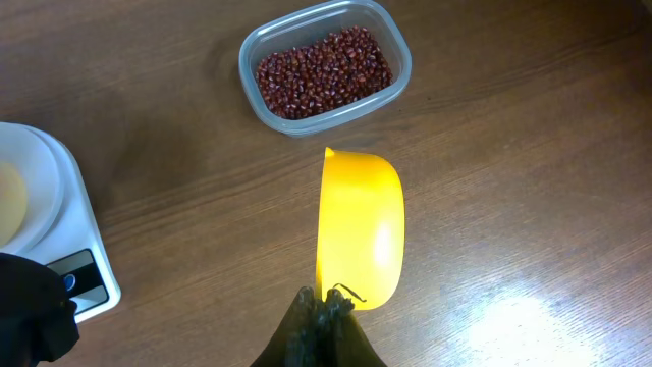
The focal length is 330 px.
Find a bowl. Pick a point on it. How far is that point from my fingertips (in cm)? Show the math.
Where the fingertips would meet: pixel (322, 304), depth ~ 9.5 cm
Bowl: pixel (302, 27), depth ~ 33.7 cm
Ahead = object depth - fingertip depth = 33.7 - 9.5 = 24.2 cm
Right of the fingertips ~ -2.1 cm
Down from the fingertips ~ -19.4 cm
Total distance = sqrt(ahead**2 + right**2 + down**2) = sqrt(24.2**2 + (-2.1)**2 + (-19.4)**2) = 31.1 cm
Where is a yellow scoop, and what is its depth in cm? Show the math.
Position in the image: (361, 239)
Opposite edges: (319, 227), (404, 232)
Size in pixels = sqrt((404 - 319)**2 + (232 - 227)**2) = 85 px
Actual size ~ 2.6 cm
Distance = focal length * actual size / size in pixels = 330 * 2.6 / 85 = 10.1 cm
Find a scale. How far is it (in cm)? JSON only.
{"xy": [68, 249], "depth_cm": 31.7}
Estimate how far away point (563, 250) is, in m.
0.360
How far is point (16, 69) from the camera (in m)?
0.381
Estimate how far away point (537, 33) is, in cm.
42.4
